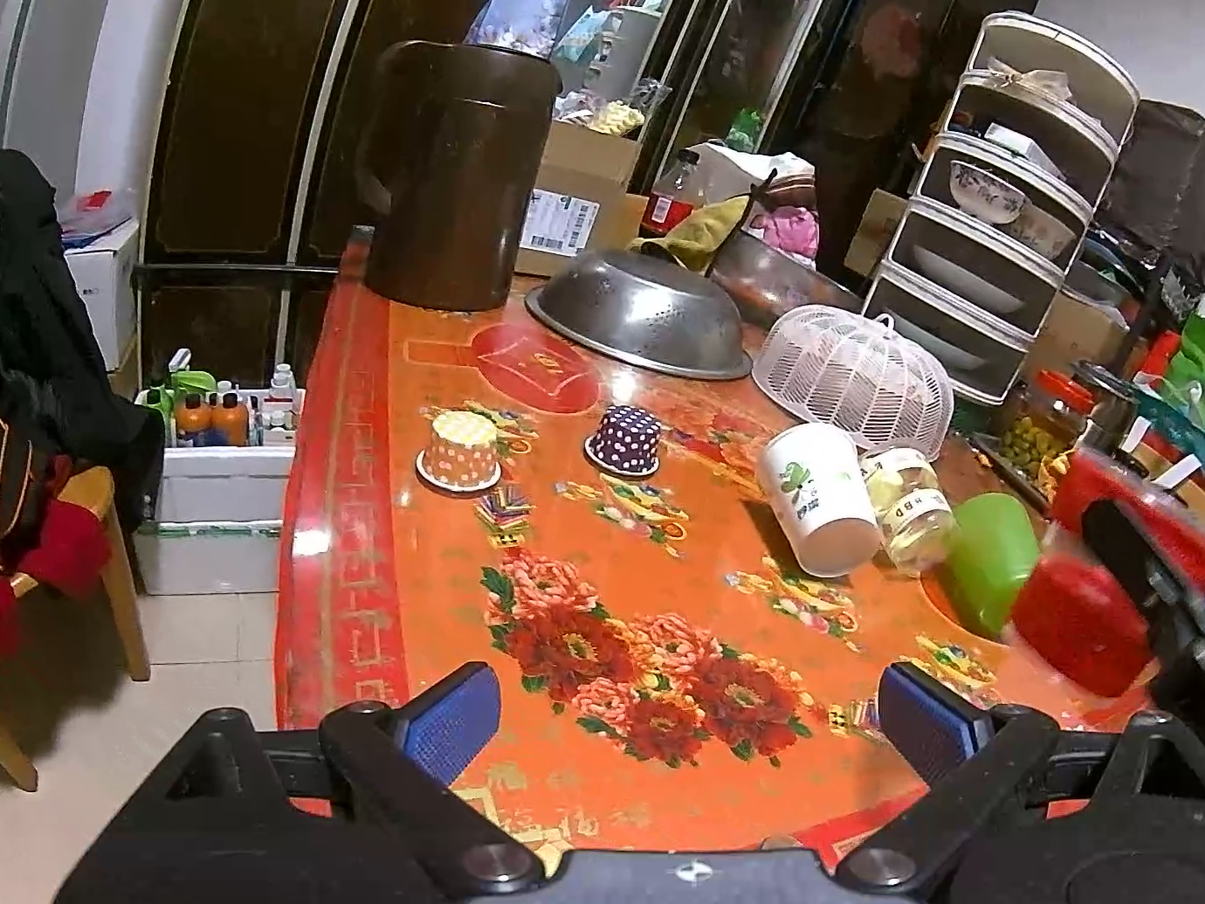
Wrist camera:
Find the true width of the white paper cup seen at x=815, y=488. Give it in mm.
59 millimetres
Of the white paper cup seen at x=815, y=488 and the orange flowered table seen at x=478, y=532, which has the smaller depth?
The orange flowered table
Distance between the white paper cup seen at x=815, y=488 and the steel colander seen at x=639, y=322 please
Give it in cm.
31.2 centimetres
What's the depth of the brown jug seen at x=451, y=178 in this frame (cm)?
51.1 centimetres
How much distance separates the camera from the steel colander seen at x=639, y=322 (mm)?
614 millimetres
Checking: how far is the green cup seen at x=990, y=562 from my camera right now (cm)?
41.0 centimetres
